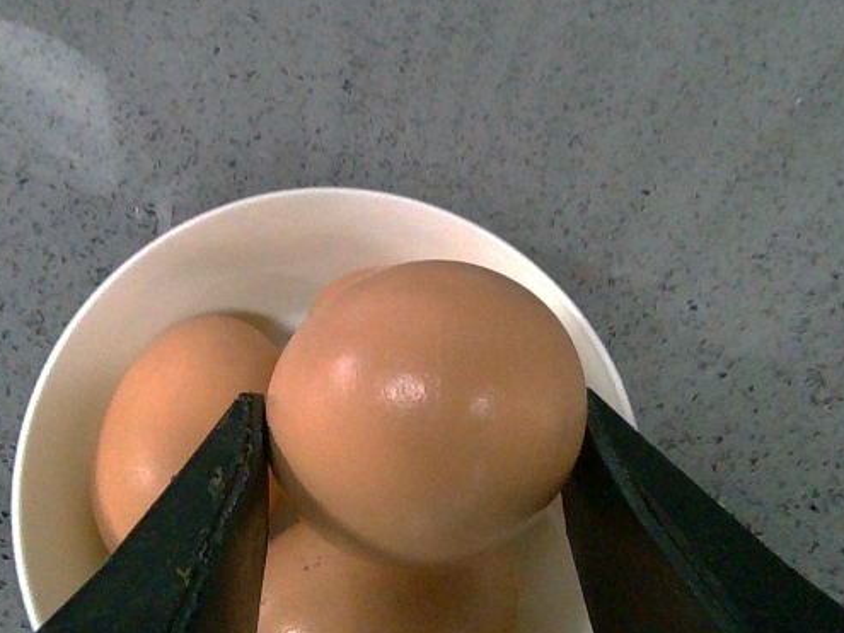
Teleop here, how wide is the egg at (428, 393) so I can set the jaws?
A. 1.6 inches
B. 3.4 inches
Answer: A
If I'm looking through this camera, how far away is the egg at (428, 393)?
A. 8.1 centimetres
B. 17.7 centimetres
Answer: A
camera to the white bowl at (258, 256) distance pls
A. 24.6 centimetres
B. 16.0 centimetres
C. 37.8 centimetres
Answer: B
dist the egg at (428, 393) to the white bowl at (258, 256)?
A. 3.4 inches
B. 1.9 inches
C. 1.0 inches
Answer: A
